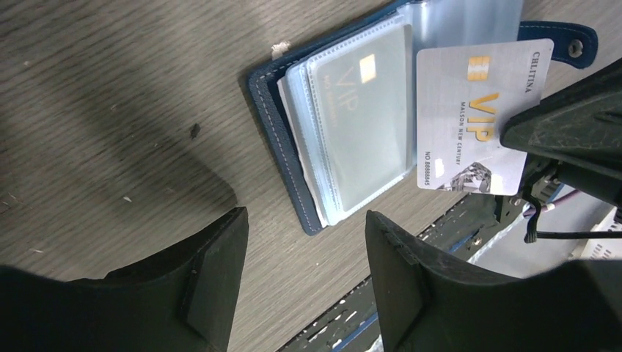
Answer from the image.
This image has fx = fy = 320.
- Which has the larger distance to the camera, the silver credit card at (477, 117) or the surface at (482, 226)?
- the surface at (482, 226)
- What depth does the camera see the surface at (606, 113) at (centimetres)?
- 12.9 centimetres
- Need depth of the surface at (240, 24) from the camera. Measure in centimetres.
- 11.4 centimetres
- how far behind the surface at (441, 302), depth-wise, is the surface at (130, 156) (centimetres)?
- 5.3 centimetres
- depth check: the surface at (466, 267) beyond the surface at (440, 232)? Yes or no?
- no
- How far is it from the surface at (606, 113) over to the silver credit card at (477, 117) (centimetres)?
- 4.8 centimetres
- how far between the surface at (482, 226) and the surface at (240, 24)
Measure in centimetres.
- 30.8 centimetres
